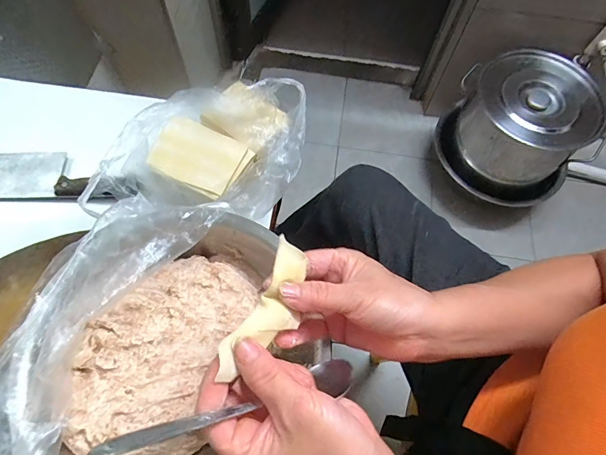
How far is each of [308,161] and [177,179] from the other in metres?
0.804

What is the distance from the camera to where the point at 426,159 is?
1.205m

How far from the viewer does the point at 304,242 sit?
0.605m

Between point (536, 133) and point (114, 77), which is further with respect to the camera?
point (114, 77)

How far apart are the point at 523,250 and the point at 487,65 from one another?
539 mm

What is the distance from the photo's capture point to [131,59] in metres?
0.988

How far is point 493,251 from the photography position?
1.121 metres

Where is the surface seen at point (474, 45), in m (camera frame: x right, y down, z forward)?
(0.496, -0.527, 1.069)

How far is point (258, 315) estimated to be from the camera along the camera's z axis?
0.258m

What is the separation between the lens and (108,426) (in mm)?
317

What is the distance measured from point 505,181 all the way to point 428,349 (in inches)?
36.85

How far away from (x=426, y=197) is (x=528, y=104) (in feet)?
1.211

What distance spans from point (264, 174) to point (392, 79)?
1.113 m

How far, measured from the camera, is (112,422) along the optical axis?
1.049 ft

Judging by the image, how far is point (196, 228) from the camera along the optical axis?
14.03 inches

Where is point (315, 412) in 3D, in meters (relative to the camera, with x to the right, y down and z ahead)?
(0.007, 0.111, 0.224)

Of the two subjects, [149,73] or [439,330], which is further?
[149,73]

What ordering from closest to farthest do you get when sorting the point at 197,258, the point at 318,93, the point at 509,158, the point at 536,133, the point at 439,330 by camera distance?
the point at 439,330, the point at 197,258, the point at 536,133, the point at 509,158, the point at 318,93

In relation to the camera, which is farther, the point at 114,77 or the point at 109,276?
the point at 114,77

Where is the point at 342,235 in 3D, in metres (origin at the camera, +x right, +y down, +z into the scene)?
(0.055, 0.011, 0.529)

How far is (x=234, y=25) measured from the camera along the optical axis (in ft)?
4.070

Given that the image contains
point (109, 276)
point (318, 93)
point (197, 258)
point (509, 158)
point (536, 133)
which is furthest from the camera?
point (318, 93)

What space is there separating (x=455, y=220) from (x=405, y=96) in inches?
20.64
